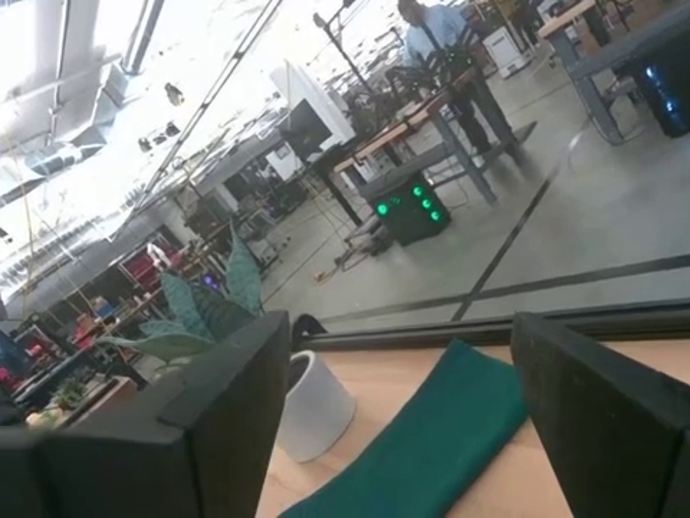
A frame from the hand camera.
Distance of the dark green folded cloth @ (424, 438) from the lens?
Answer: Roughly 37.2 centimeters from the viewpoint.
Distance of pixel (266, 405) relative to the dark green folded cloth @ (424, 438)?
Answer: Approximately 32.1 centimeters.
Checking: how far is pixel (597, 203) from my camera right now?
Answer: It's 221.9 centimeters away.
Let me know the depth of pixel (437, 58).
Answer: Approximately 260.5 centimeters.
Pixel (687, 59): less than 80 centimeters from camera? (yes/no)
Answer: No
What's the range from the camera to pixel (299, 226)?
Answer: Depth: 322.4 centimeters.
